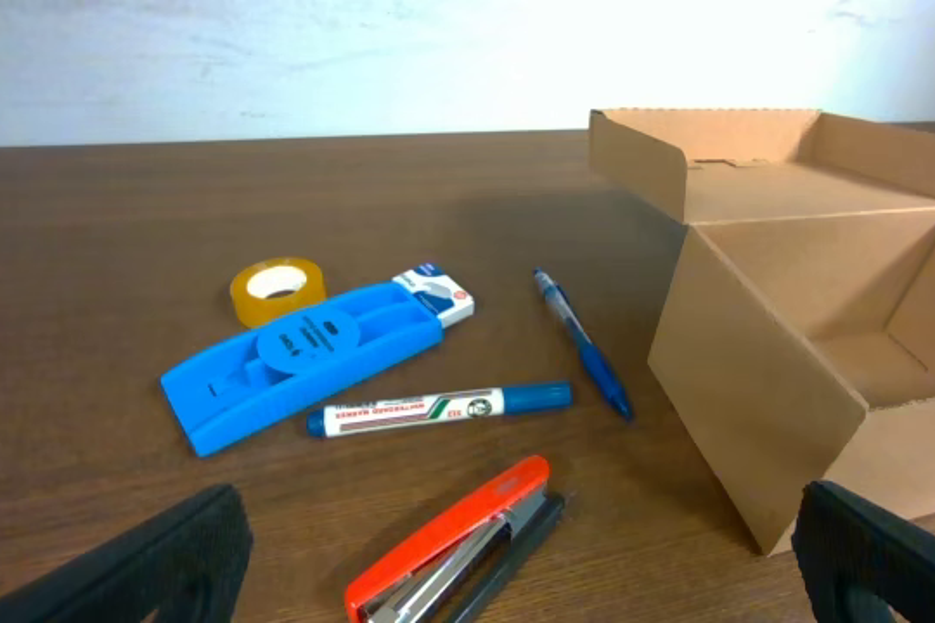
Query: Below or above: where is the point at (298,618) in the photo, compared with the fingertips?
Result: below
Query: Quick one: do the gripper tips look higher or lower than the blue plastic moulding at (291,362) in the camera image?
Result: lower
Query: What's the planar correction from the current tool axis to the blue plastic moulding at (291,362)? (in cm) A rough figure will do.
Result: left by 12; down by 8
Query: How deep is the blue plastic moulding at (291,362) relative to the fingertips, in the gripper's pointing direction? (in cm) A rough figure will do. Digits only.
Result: 18
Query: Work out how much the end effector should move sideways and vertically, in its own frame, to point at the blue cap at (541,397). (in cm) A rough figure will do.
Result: right by 1; down by 11
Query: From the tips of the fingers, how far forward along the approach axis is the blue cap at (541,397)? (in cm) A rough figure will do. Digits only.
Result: 19
